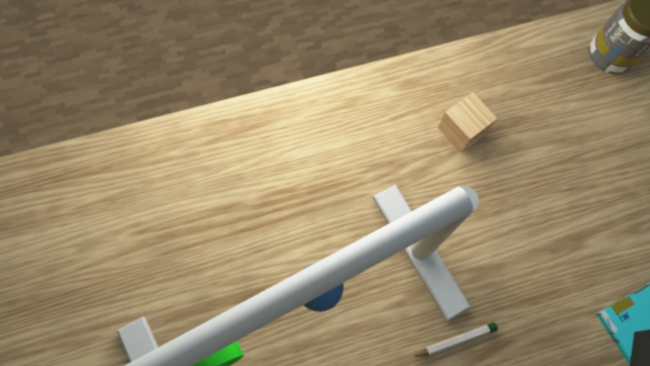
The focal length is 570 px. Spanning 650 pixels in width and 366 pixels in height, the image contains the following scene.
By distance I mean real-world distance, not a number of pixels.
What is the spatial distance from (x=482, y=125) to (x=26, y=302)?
1.770ft

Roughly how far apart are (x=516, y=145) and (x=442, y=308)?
22.5 centimetres

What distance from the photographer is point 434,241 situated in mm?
552

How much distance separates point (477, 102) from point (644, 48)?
0.208 m

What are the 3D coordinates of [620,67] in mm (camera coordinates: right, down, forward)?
(368, -144, 710)

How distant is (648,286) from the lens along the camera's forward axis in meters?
0.635

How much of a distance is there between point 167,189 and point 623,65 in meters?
0.574

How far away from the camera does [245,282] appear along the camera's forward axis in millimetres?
634

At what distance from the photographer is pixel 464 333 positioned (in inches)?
24.26

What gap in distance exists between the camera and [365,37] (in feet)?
4.947

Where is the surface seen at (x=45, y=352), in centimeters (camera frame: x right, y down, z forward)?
(-29.3, 17.8, 60.4)

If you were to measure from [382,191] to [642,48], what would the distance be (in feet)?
1.143

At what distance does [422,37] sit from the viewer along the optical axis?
1513mm

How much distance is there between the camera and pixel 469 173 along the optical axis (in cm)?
68.3

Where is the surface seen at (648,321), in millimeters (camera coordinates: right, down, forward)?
(354, 151, 622)

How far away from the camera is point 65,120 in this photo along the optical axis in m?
1.407

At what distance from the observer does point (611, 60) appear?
70.6cm
